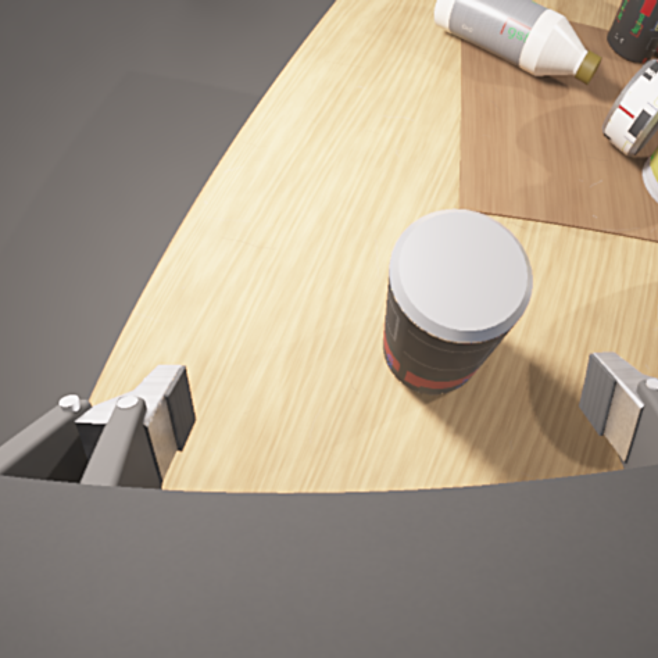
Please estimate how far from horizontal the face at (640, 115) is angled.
62°
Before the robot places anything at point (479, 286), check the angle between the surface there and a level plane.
0°
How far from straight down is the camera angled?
19°
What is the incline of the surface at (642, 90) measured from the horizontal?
39°
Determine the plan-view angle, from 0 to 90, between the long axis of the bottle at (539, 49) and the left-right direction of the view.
38°
